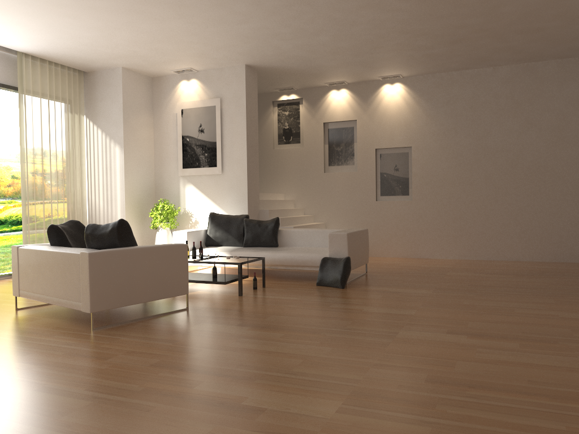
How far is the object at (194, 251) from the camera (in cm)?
697.4
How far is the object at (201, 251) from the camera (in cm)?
703.8
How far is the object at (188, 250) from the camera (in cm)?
701.2
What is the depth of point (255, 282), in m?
6.88
